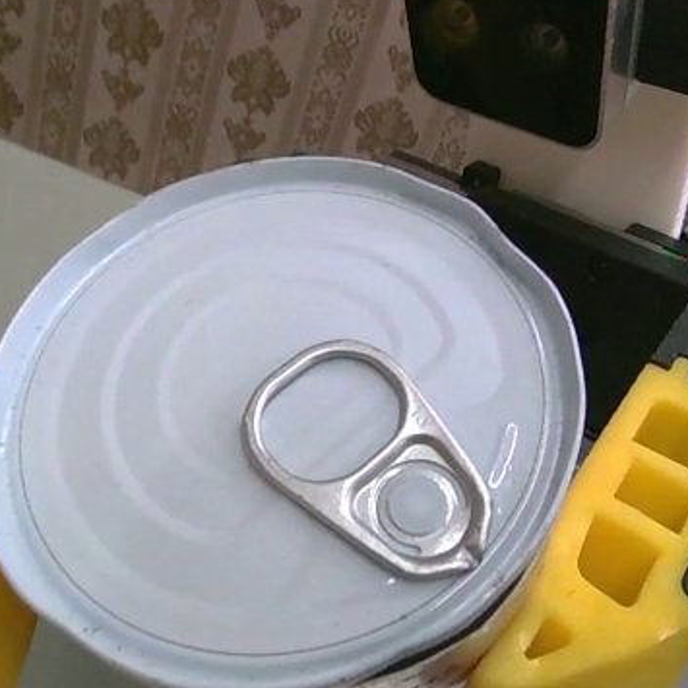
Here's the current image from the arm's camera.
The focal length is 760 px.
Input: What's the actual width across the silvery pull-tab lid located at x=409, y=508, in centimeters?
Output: about 1.8 cm
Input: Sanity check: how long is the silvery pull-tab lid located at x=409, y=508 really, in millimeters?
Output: about 30 mm
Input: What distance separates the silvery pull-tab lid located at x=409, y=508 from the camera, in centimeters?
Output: about 8.2 cm
